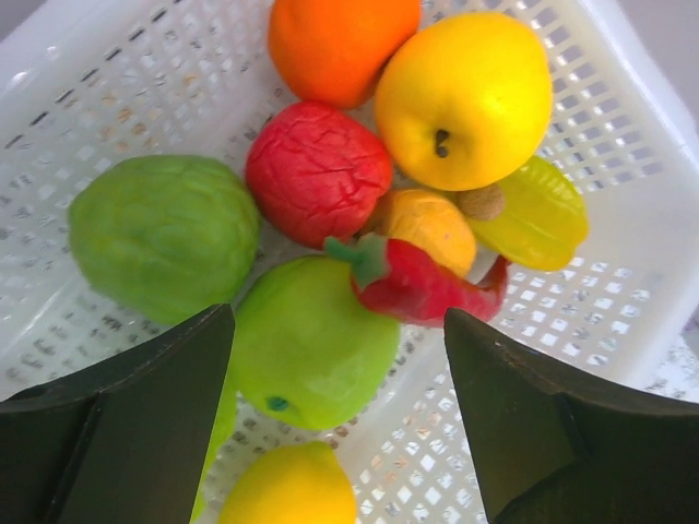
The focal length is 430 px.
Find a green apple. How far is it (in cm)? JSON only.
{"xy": [311, 357], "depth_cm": 17.4}
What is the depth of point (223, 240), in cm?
16.6
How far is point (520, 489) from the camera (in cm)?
8.6
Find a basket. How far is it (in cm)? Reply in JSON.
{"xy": [579, 313], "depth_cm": 23.4}
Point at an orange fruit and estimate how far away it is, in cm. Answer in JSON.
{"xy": [331, 46], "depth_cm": 17.5}
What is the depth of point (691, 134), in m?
0.189
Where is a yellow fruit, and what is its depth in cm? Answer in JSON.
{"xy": [464, 100], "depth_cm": 16.6}
